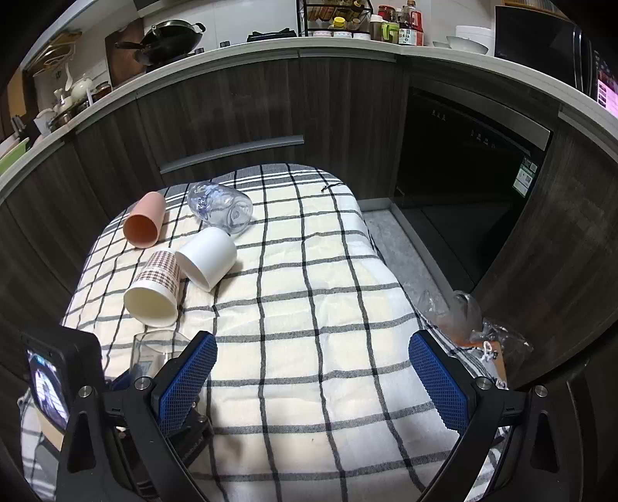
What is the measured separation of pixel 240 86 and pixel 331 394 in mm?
883

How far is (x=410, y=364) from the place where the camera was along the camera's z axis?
0.218 meters

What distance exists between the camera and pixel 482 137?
1.417 feet

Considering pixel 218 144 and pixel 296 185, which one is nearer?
pixel 296 185

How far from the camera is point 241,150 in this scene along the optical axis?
79.6cm

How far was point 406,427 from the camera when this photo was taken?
6.87 inches

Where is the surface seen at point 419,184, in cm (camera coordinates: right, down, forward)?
(41.4, -31.4, 81.7)

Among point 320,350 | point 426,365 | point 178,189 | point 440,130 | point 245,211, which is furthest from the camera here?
point 440,130

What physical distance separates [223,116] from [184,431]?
2.921 feet

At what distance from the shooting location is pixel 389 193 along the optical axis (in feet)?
3.524

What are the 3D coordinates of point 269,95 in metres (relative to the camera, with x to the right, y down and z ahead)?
(-0.151, -0.590, 0.665)

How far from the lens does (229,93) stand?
622 millimetres

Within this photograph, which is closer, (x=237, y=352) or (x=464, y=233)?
(x=237, y=352)

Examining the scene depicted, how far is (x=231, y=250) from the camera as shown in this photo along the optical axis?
0.292 metres

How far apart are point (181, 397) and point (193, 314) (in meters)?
0.226

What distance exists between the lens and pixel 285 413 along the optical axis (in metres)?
0.196

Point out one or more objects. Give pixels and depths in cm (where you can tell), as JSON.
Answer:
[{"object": "pink cup", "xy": [143, 225], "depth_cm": 36.6}, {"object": "plaid paper cup", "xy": [157, 290], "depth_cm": 22.4}, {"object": "cloth", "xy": [309, 290], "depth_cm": 29.2}, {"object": "clear printed glass", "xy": [220, 208]}, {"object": "white cup", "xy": [206, 256], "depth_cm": 26.4}]

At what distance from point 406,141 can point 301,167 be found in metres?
0.572
